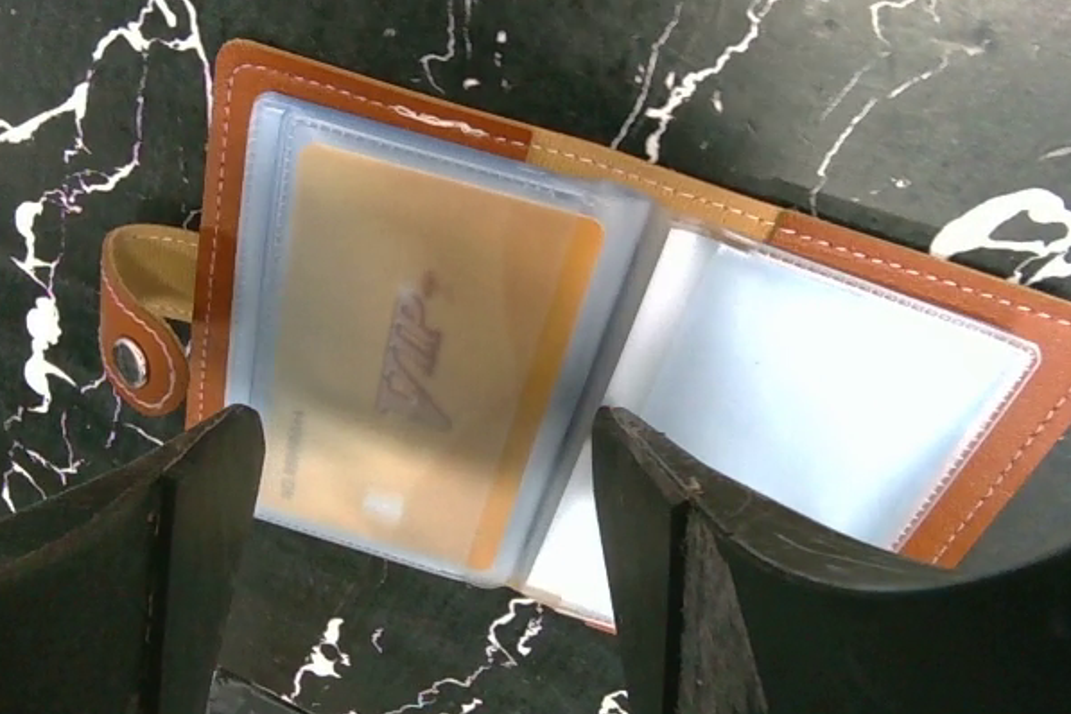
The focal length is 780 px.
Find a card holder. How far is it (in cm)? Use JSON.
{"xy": [876, 379], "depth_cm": 13.3}
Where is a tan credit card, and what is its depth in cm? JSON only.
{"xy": [436, 275], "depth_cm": 14.1}
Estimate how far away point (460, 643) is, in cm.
20.2
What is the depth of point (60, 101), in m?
0.152
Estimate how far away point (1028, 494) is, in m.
0.148
